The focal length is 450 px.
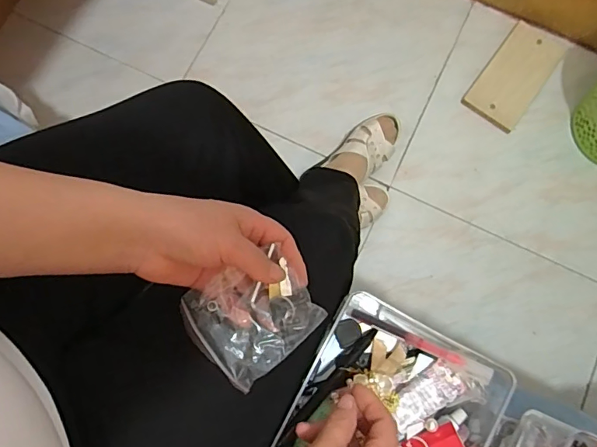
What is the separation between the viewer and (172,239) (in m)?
0.302

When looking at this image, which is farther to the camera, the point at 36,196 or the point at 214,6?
the point at 214,6

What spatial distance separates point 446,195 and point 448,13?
0.443 m

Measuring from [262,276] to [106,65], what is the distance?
0.846 m

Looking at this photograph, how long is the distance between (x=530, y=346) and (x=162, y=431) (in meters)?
0.782

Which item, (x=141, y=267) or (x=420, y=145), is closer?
(x=141, y=267)

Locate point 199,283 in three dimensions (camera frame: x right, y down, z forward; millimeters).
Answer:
(-79, 48, 362)

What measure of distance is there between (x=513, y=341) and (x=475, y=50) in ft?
2.098

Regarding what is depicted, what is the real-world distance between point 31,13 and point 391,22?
81.1 centimetres

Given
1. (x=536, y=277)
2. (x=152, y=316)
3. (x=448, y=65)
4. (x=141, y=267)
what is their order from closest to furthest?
(x=141, y=267) < (x=152, y=316) < (x=536, y=277) < (x=448, y=65)

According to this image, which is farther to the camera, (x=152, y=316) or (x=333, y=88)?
(x=333, y=88)

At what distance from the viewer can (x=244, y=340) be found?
343mm

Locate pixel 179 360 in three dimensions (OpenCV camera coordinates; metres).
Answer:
(-0.100, 0.116, 0.384)

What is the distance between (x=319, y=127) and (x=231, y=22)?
31.2 centimetres

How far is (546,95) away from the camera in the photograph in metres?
1.014

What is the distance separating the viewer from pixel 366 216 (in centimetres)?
87.4

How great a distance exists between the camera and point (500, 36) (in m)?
1.038

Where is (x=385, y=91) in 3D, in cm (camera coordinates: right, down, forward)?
(19.3, -29.0, 100.2)

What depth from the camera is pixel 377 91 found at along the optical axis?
1.002m

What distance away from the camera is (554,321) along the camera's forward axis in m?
0.912

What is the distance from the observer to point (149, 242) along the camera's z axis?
30.2 cm

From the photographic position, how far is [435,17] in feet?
3.446

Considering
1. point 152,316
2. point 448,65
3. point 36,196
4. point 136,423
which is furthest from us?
point 448,65
